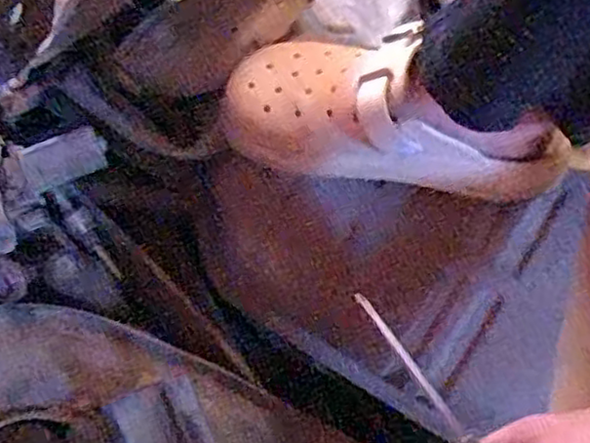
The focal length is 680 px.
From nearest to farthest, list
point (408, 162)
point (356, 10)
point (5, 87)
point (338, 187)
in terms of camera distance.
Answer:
point (408, 162)
point (338, 187)
point (5, 87)
point (356, 10)

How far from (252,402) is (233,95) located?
25.5cm

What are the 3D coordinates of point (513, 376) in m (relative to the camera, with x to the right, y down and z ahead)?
(0.159, 0.112, 0.500)

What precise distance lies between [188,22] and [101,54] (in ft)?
0.278

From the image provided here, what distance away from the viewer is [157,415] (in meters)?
0.523

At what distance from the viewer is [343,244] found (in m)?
0.557

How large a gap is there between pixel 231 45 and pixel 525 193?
273 mm

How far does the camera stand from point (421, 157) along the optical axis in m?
0.483

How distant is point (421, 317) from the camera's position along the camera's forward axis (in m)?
0.516

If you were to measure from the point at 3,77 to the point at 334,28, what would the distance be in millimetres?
308

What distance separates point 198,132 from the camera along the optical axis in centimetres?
57.6

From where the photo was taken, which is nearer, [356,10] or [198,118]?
[198,118]

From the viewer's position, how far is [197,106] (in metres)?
0.590

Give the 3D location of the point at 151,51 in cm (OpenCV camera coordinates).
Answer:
(-13.1, -15.5, 61.0)

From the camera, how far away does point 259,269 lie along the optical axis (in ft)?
1.944

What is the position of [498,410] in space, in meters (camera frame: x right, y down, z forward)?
(0.147, 0.137, 0.497)

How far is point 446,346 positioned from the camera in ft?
1.664

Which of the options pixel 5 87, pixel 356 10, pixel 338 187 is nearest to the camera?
pixel 338 187

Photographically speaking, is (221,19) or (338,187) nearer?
(338,187)

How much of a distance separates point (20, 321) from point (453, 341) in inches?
14.26

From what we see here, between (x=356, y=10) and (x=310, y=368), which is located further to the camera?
(x=356, y=10)

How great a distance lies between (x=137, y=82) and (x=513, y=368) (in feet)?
1.287

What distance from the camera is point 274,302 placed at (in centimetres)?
59.4
